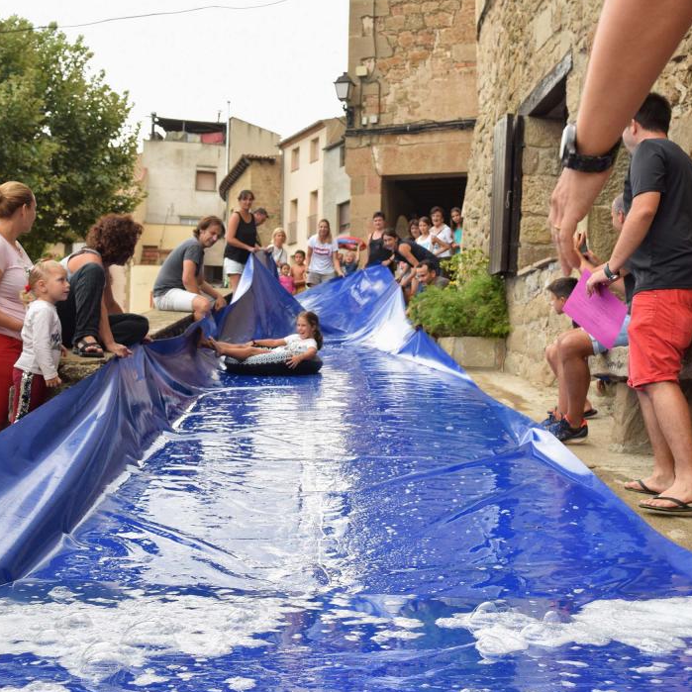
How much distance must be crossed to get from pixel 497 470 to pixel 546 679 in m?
2.22

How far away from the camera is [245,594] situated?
255 centimetres

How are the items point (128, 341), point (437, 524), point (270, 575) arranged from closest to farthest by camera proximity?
point (270, 575)
point (437, 524)
point (128, 341)

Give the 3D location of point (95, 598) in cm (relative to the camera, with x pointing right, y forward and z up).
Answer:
(-64, 249, -65)

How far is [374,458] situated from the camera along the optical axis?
4.53 meters

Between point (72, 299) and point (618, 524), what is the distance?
11.3 feet

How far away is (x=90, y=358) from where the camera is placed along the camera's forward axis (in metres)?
4.99

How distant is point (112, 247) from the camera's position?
582 centimetres

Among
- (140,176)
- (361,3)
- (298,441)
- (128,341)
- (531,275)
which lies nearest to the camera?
(298,441)

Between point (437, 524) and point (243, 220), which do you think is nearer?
point (437, 524)

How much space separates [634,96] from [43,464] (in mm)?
2750

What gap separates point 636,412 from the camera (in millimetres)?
4835

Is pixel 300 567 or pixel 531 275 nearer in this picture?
pixel 300 567

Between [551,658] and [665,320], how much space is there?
6.72 feet

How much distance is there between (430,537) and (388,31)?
16.7 m

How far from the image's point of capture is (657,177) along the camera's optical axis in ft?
12.4

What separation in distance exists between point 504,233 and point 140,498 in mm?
5720

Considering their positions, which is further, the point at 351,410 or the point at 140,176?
the point at 140,176

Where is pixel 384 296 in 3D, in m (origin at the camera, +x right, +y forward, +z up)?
(0.50, 12.44, 0.64)

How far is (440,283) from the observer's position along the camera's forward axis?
11.7 meters

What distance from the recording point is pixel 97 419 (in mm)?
4080

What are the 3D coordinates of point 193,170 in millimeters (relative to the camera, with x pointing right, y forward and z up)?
(-8102, 51167, 9311)

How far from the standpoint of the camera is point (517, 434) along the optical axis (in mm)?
4923
